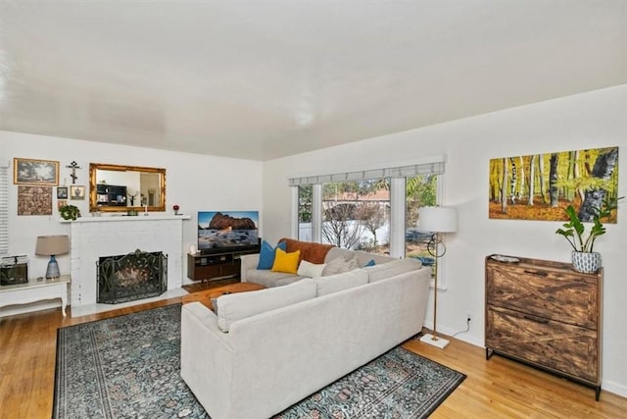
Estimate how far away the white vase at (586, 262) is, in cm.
238.9
